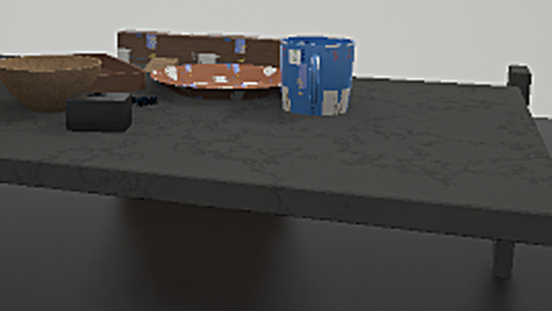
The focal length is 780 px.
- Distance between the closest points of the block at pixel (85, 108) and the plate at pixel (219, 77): 0.148 meters
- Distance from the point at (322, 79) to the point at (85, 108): 0.310 meters
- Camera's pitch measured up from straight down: 75°
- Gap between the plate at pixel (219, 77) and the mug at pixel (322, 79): 0.015 meters
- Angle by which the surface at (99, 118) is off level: 90°
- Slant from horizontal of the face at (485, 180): 0°
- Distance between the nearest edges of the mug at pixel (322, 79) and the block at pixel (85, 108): 0.215 meters
